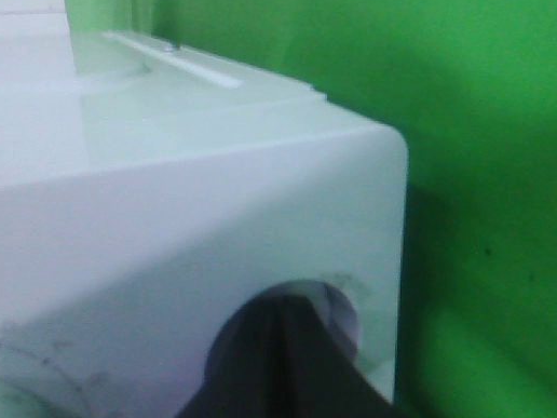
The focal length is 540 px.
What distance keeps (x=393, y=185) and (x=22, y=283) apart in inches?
2.70

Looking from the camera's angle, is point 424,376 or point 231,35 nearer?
point 424,376

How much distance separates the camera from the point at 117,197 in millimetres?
85

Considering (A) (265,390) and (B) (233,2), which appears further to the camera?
(B) (233,2)

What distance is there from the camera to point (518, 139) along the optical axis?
0.337ft

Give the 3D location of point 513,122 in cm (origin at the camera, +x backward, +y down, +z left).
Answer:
(-10.3, -1.6, -4.4)

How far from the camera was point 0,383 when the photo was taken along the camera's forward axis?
8.5 cm

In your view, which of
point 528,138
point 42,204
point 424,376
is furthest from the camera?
point 424,376

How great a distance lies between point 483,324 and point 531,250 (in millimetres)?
23

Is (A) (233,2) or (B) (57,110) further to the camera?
(A) (233,2)

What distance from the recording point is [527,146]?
0.332 ft

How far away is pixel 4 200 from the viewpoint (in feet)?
0.254

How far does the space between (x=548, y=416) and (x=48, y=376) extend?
9.4 centimetres

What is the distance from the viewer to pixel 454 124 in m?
0.117

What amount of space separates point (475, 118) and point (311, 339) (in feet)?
0.182

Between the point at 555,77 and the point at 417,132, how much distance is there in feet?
0.121

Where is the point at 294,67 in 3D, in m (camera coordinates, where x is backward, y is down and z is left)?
(-0.177, -0.046, -0.005)

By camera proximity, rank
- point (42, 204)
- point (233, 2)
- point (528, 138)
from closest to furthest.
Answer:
point (42, 204) < point (528, 138) < point (233, 2)

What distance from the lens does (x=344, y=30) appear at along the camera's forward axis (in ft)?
0.482

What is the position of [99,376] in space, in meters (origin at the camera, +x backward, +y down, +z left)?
(-0.092, 0.028, 0.030)

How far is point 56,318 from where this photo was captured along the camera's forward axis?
3.36 inches

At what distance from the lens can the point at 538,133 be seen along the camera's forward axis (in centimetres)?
9.9
